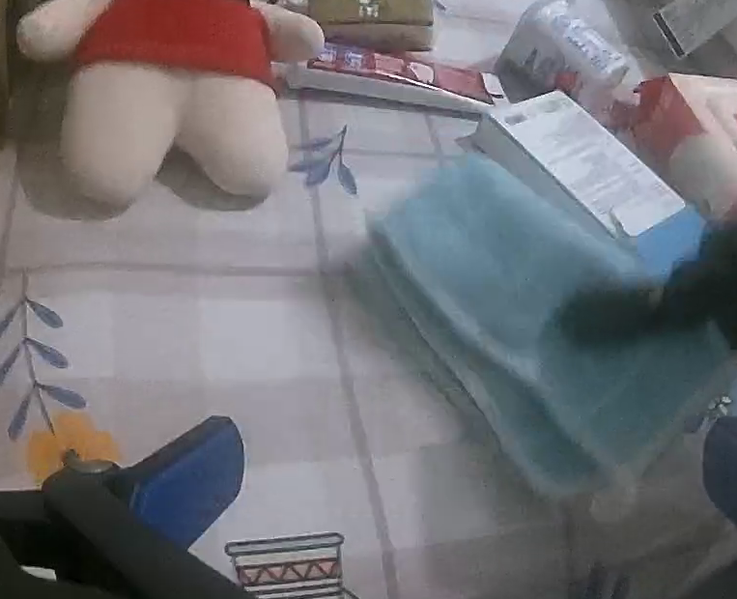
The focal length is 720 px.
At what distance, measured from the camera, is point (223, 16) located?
29.4cm

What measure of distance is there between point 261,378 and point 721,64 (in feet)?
1.38

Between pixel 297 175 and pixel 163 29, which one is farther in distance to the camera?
pixel 297 175

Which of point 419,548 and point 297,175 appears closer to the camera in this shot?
point 419,548

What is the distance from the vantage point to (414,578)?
236 mm

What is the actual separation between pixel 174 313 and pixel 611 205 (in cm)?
22.3

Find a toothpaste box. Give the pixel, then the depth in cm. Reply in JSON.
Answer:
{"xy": [392, 74], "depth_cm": 37.9}

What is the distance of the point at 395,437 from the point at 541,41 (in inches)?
10.44

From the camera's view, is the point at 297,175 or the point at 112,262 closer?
the point at 112,262

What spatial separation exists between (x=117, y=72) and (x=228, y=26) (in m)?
0.05

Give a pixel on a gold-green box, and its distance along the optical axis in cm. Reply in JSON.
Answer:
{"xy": [370, 3], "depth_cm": 38.6}

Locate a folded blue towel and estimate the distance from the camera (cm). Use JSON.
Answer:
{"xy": [517, 311], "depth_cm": 25.9}

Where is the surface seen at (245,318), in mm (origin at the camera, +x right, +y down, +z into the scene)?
(-50, 8, 285)

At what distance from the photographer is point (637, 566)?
254 mm

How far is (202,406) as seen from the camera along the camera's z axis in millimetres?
258

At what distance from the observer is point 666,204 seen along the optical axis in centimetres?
36.1

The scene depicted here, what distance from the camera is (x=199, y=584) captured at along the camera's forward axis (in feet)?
0.24

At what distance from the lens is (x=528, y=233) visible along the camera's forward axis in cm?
26.3

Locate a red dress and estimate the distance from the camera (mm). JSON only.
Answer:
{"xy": [158, 20], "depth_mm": 281}

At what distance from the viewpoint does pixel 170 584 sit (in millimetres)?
73

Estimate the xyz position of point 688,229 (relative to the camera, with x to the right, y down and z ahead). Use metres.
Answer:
(0.170, -0.037, 0.353)

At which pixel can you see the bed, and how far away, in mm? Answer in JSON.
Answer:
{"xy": [198, 329], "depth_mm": 277}
